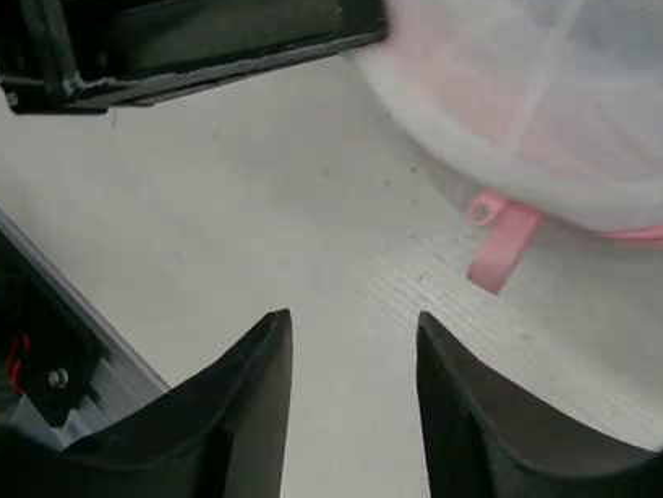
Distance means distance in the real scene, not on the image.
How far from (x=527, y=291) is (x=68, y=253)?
1.069ft

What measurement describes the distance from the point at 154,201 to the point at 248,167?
7.9 centimetres

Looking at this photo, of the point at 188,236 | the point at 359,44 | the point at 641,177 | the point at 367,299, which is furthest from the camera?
the point at 188,236

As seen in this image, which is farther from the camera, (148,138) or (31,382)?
(31,382)

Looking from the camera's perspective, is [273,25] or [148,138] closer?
[273,25]

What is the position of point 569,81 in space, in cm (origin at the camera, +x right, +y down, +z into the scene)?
(5.7, -4.0, 14.8)

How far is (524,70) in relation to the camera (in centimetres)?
15.2

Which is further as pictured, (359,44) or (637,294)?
(637,294)

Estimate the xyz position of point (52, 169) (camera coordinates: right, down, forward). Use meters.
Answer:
(-0.204, -0.058, 0.472)

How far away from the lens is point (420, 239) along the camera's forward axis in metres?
0.30

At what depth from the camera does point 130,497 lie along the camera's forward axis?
1.92 inches

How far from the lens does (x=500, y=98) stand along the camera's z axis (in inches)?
6.11

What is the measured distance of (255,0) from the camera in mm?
162

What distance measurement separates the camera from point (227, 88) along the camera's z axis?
37.8 centimetres

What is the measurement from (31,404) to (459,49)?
1.405 ft

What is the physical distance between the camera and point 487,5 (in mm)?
152

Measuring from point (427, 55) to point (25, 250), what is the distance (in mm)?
407

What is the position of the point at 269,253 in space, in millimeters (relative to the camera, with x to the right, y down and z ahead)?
(-34, 2, 354)

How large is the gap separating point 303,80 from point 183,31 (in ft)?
0.61

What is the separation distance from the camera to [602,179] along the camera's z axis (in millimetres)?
149

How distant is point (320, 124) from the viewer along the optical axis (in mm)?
339

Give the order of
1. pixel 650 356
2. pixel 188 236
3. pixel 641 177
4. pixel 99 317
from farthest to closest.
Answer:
pixel 99 317, pixel 188 236, pixel 650 356, pixel 641 177

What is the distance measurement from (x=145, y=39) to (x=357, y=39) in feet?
0.18
